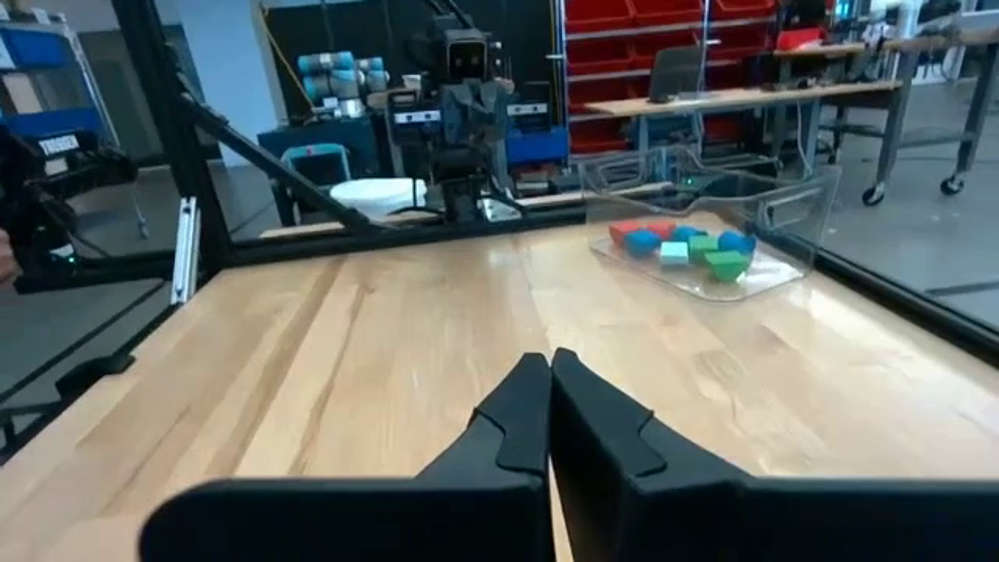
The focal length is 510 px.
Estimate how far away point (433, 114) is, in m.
0.552
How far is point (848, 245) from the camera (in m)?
2.710
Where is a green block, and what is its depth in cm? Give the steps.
Location: (726, 263)
Endpoints: (709, 266), (748, 266)
Apparent size = 748 - 709 = 39 px
Physical size ≈ 4.0 cm
Distance = focal length * physical size / apparent size = 510 * 4.0 / 39 = 52.3 cm
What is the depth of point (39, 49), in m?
3.156
